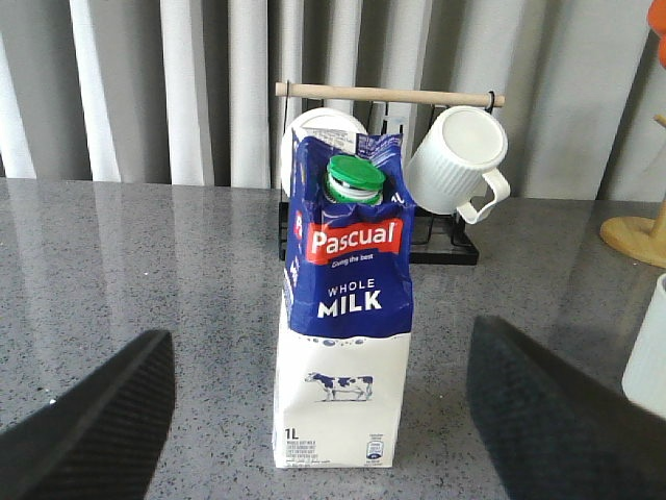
> Is point (593, 42) more remote from the camera than point (452, 436)? Answer yes or no.
Yes
> the depth at point (312, 314)?
10 inches
> Quick one: depth of point (444, 170)?
20 inches
> Distance of point (2, 288) from the lens?
19 inches
> Give me the depth of point (377, 109).
27 inches
> Tell me how far it is between point (377, 109) and point (2, 288).
19 inches
> Checking: how far is point (362, 136) from my camera right now?
12 inches
> What is the Euclidean distance between point (362, 136) and point (312, 314)?
4 inches
